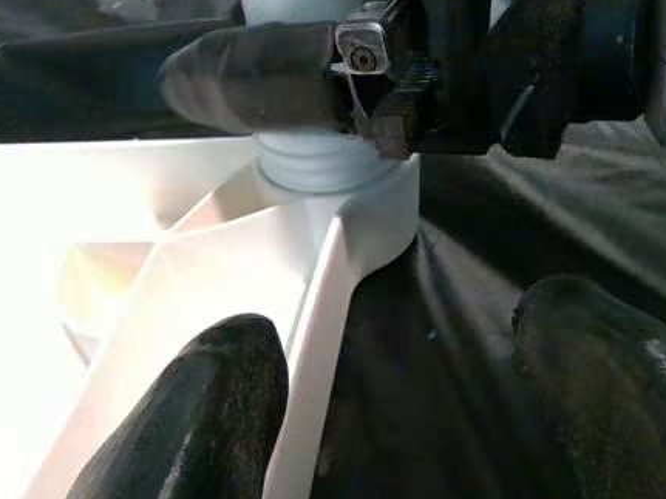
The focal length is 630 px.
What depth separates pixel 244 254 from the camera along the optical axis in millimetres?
195

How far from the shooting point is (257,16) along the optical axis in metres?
0.159

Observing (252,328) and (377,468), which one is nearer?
(252,328)

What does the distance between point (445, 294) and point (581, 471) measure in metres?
0.132

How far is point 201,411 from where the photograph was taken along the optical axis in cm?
7.0

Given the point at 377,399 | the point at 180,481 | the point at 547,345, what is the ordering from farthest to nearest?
the point at 377,399, the point at 547,345, the point at 180,481

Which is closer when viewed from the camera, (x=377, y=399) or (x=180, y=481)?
(x=180, y=481)

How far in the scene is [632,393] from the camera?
6.9 centimetres

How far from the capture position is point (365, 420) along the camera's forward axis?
0.595ft

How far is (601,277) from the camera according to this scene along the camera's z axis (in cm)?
20.9

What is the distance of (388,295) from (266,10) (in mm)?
101

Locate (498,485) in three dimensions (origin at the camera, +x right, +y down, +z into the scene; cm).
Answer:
(4.3, 6.1, 16.1)

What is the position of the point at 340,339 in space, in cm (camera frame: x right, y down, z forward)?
(0.3, 2.7, 19.2)

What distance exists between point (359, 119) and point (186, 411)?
93mm

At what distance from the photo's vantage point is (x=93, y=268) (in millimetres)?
209

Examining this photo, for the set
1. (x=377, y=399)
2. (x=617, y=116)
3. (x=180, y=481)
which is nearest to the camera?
(x=180, y=481)

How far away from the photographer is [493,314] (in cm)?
20.2

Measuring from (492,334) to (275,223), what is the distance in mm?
75

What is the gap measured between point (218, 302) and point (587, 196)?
14.2cm

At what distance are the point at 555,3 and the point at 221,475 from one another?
0.340 ft

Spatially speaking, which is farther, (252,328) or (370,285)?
(370,285)

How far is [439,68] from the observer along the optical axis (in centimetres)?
13.9

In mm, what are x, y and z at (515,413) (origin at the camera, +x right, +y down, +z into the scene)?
(51, 46, 175)
